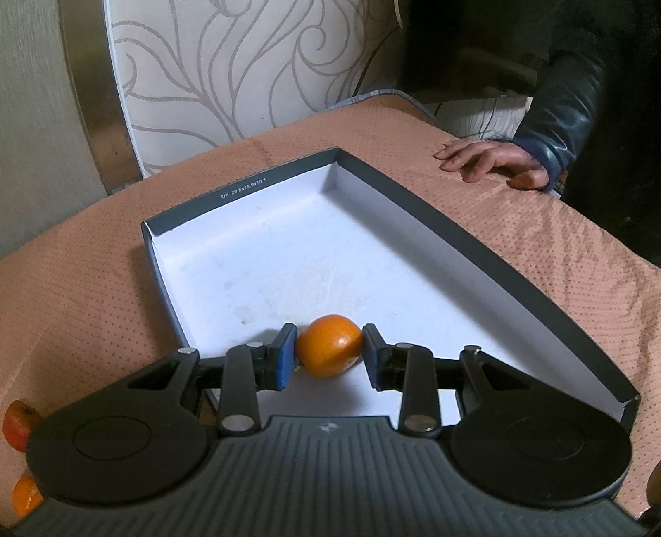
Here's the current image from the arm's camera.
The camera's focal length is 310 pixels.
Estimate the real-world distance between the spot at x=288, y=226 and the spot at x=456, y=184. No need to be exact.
From the spot at x=288, y=226 to the spot at x=456, y=184 it is 19 centimeters.
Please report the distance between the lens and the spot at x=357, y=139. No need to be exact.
Seen from the camera, the spot at x=357, y=139 lies at a depth of 37 centimeters.
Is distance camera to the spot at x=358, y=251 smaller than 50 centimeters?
Yes.
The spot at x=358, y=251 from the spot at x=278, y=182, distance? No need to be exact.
The distance separating the spot at x=358, y=251 and the spot at x=278, y=182 is roughly 9 centimeters.
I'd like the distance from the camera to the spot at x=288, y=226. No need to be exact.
The photo places the spot at x=288, y=226 at a depth of 25 centimeters.
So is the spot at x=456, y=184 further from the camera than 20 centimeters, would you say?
Yes.
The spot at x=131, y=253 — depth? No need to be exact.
The camera sees the spot at x=131, y=253 at a depth of 22 centimeters.
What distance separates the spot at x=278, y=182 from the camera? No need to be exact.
The spot at x=278, y=182 appears at a camera distance of 24 centimeters.
